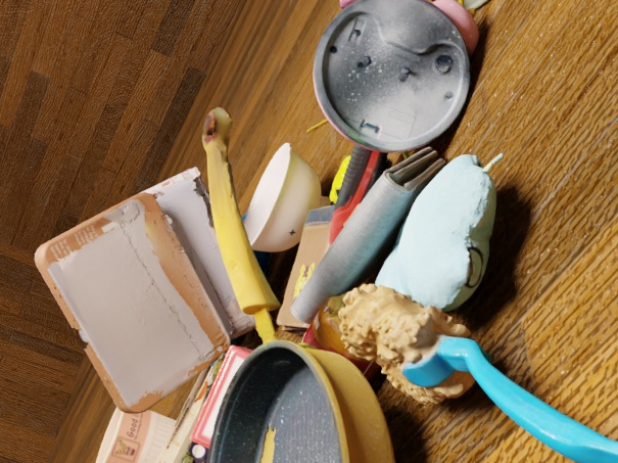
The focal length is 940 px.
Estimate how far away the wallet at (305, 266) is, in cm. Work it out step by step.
Endpoints: (323, 205), (291, 330)
Real size ≈ 11.6 cm
Size in the image = √((323 - 291)² + (330 - 205)²) = 129 px
Depth = focal length · real size / size in the image = 940 · 11.6 / 129 = 84.5 cm
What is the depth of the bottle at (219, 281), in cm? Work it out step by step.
Endpoints: (189, 200), (245, 346)
Real size ≈ 18.4 cm
Size in the image = √((245 - 189)² + (346 - 200)²) = 156 px
Depth = focal length · real size / size in the image = 940 · 18.4 / 156 = 110.9 cm
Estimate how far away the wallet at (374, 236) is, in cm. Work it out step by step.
Endpoints: (431, 148), (302, 328)
Real size ≈ 16.1 cm
Size in the image = √((431 - 302)² + (328 - 148)²) = 221 px
Depth = focal length · real size / size in the image = 940 · 16.1 / 221 = 68.5 cm
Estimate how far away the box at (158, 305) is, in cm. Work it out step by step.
Endpoints: (103, 211), (193, 378)
Real size ≈ 18.9 cm
Size in the image = √((193 - 103)² + (378 - 211)²) = 190 px
Depth = focal length · real size / size in the image = 940 · 18.9 / 190 = 93.5 cm
